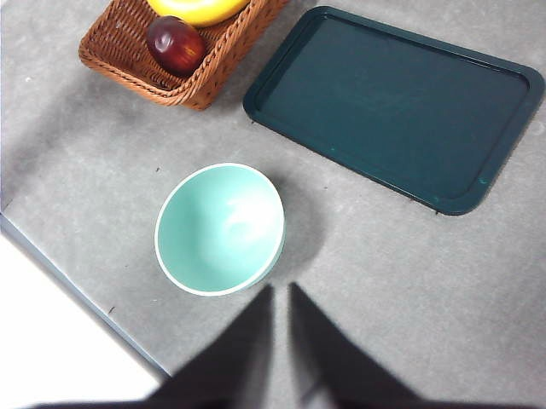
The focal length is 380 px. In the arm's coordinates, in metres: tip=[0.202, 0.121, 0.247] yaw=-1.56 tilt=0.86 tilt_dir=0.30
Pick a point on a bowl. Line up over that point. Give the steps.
Bowl: at (220, 228)
Where the gripper would land: (361, 352)
Error right in the picture: about -0.129 m
Error up in the picture: about 0.116 m
Picture right, in the arm's axes = (cos(yaw), sin(yaw)) = (cos(-1.56), sin(-1.56)) = (0.011, -1.000)
Picture up, in the arm's axes = (-sin(yaw), cos(yaw)) = (1.000, 0.011)
Move = error right * picture right + error up * picture up = -0.129 * (0.011, -1.000) + 0.116 * (1.000, 0.011) = (0.115, 0.130) m
Target = tip + move = (0.202, 0.121) + (0.115, 0.130) = (0.317, 0.251) m
Length of the move = sqrt(0.115^2 + 0.130^2) = 0.174 m
Lined up to begin with (within 0.02 m)? 0.174 >= 0.02, so no
